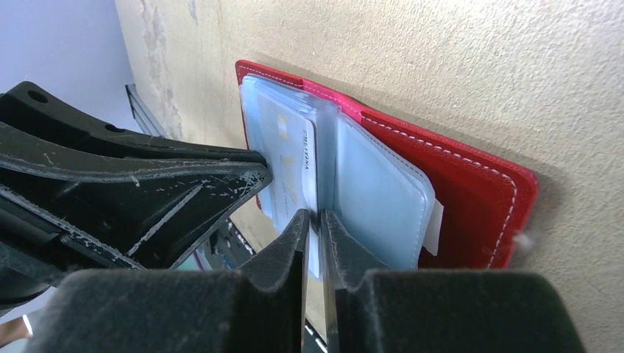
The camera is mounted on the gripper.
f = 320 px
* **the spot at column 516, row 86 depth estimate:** 7.9 cm
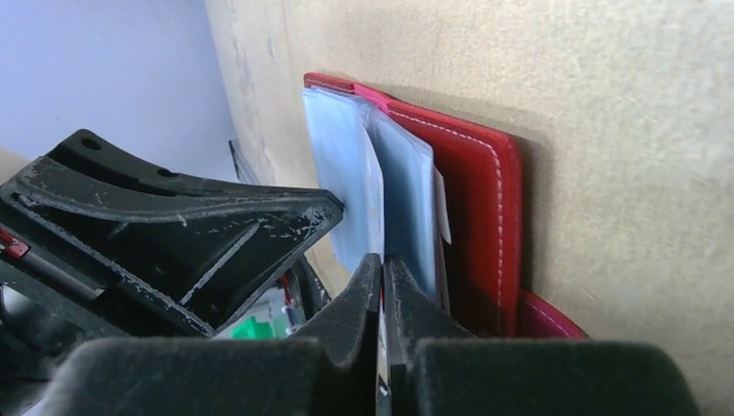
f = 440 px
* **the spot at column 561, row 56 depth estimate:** 8.1 cm
